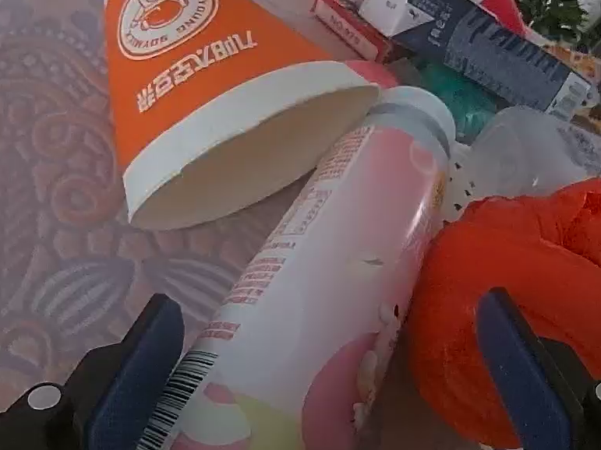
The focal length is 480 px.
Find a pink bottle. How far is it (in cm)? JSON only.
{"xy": [256, 421], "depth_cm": 9.3}
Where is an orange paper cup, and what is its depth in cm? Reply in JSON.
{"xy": [226, 105], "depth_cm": 15.3}
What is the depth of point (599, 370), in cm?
11.2
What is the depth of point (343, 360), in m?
0.111
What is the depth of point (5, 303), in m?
0.126
